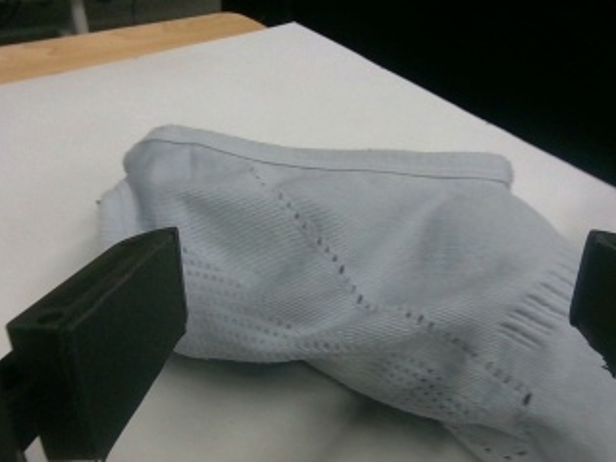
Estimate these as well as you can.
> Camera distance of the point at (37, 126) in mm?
278 mm
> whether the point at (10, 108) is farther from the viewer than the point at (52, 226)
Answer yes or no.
yes
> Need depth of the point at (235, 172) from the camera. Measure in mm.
162 mm
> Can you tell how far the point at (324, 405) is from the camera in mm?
177 mm
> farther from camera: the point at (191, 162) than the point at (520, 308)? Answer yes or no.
yes
